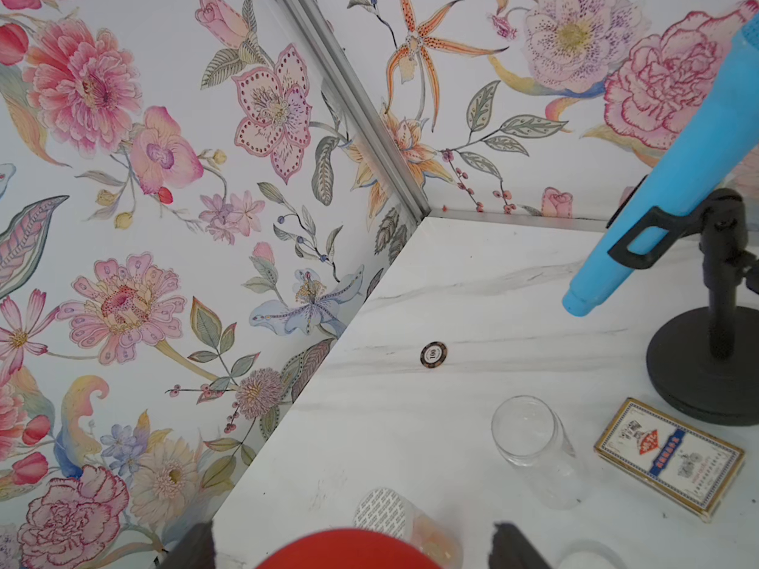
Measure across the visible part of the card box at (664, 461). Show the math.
Actual span ≈ 5.9 cm
Edge pixels: (650, 486), (687, 425)
Span in the image = sqrt((687 - 650)^2 + (486 - 425)^2) = 71 px
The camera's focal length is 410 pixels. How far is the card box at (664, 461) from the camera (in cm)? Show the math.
Depth = focal length * actual span / span in the image = 410 * 5.9 / 71 = 34.1 cm
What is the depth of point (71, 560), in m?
0.611
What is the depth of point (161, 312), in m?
0.607
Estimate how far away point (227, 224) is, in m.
0.633
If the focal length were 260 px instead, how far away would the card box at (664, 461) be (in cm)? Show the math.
Depth = focal length * actual span / span in the image = 260 * 5.9 / 71 = 21.6 cm
